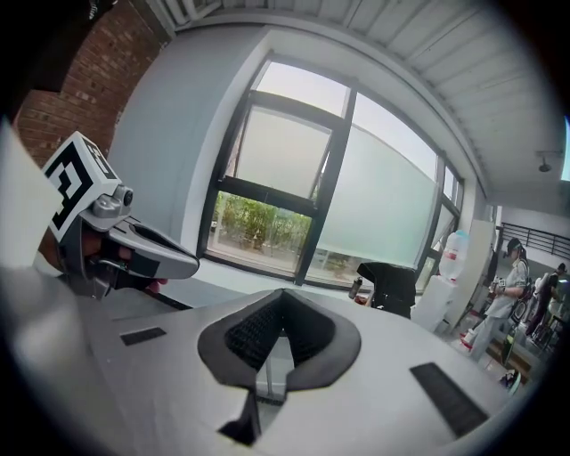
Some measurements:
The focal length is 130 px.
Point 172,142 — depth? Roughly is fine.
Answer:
Point 172,142 sits about 64 cm away.
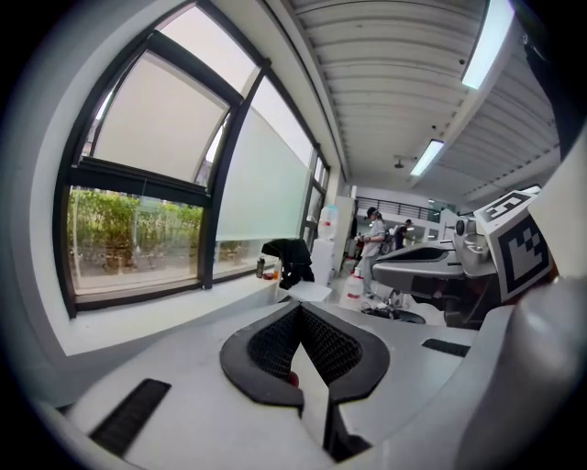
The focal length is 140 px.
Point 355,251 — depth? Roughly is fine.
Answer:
Point 355,251 sits about 343 cm away.
